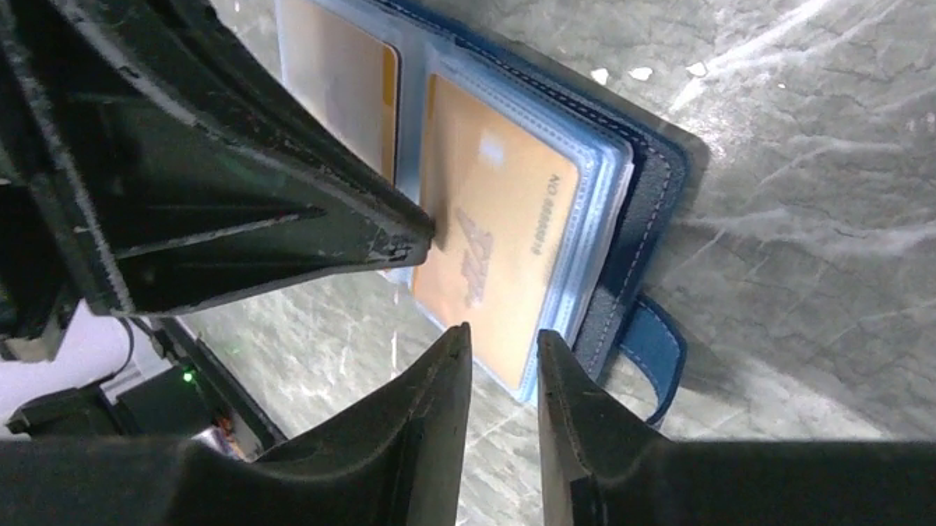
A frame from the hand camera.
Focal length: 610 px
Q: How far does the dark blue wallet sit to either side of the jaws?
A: 0.03 m right, more or less.
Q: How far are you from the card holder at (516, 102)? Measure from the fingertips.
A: About 0.06 m straight-line.
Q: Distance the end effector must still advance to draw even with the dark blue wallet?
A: Close to 0.01 m.
